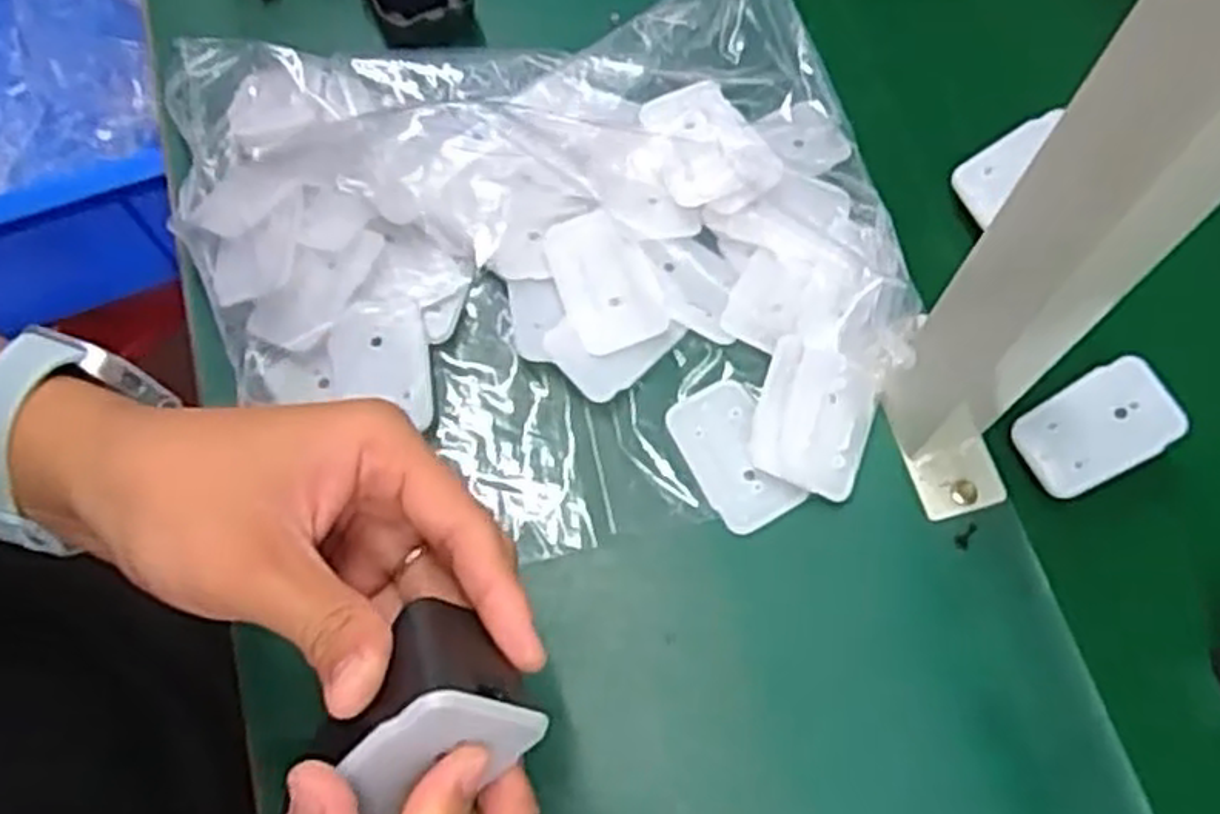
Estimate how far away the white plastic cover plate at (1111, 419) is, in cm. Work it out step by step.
Endpoints: (1030, 472), (1165, 384)
True span ≈ 7.4 cm
Span in the image = √((1165 − 1030)² + (472 − 384)²) = 161 px
Focal length ≈ 1000 px
Depth = focal length × true span / span in the image = 1000 × 7.4 / 161 = 46.0 cm
